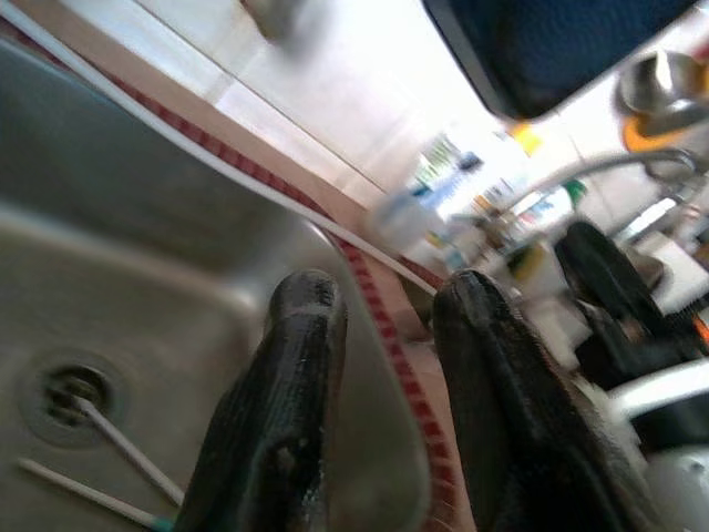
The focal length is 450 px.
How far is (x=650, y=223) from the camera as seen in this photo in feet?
1.702

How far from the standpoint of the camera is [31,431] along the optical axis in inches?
11.45

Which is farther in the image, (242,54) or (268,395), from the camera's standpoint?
(242,54)

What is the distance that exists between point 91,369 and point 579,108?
2.130 feet

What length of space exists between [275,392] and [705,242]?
0.874 m

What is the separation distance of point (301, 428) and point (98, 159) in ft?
1.171

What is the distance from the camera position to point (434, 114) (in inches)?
20.99

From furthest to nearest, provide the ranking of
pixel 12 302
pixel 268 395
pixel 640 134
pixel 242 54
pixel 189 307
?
pixel 640 134 → pixel 189 307 → pixel 242 54 → pixel 12 302 → pixel 268 395

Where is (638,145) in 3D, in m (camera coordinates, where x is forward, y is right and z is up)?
(0.683, 0.435, 0.190)

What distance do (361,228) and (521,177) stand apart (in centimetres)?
21.5

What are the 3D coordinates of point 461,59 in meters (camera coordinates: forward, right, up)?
(0.480, 0.113, 0.228)

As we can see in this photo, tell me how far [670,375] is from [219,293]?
0.402 m

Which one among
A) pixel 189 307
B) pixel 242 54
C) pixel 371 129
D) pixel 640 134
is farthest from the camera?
pixel 640 134

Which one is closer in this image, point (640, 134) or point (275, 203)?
point (275, 203)

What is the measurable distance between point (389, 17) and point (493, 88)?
145mm

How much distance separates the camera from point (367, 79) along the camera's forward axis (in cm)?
46.6

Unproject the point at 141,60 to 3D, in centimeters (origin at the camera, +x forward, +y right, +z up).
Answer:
(37.4, -18.4, 17.7)

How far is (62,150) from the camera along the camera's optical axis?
0.325m

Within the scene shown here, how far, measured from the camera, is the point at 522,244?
670 mm

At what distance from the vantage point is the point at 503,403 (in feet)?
0.206

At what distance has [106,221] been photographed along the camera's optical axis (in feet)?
1.260

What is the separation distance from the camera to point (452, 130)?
1.489ft

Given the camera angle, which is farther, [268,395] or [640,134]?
[640,134]
